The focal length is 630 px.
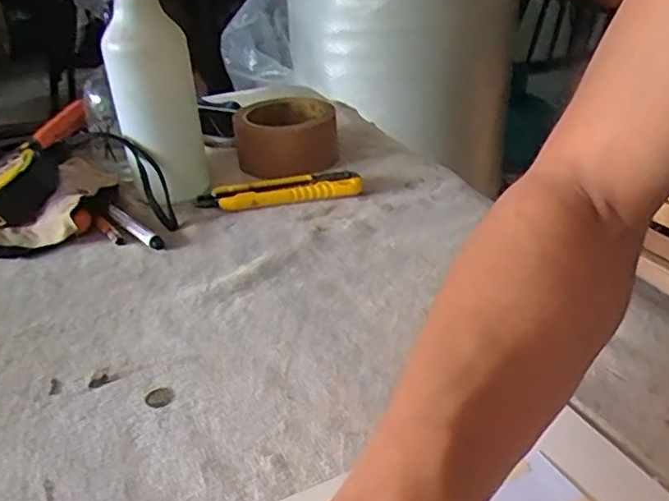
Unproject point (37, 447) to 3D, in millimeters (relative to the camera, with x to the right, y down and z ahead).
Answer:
(-152, 101, 324)

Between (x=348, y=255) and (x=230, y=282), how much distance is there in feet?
0.30

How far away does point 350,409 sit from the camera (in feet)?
1.11

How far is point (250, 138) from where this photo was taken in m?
0.60

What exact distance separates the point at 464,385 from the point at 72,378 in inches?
9.72

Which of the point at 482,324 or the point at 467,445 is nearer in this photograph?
the point at 467,445

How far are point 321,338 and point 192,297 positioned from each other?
0.343 ft

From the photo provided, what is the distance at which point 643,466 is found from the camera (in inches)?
11.70

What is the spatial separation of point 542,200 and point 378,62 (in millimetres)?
1190

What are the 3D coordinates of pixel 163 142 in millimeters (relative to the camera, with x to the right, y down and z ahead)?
(-157, -99, 582)

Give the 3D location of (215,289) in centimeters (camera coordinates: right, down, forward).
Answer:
(-8.4, 2.8, 44.7)

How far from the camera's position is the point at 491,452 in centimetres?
22.2

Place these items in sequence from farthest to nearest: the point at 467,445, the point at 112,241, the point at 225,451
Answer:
the point at 112,241
the point at 225,451
the point at 467,445

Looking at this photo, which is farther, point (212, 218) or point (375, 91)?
point (375, 91)

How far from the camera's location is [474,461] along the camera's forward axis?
213 millimetres

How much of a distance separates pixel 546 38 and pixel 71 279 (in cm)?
224.9

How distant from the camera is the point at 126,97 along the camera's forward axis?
51.0 cm

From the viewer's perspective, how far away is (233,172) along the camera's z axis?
67.0cm

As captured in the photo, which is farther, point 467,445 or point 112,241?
point 112,241

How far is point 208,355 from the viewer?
38.4cm

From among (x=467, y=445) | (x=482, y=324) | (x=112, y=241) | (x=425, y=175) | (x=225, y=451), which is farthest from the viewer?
(x=425, y=175)

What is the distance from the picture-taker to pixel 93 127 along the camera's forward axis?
0.61 meters

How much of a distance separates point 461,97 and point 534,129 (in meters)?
0.83
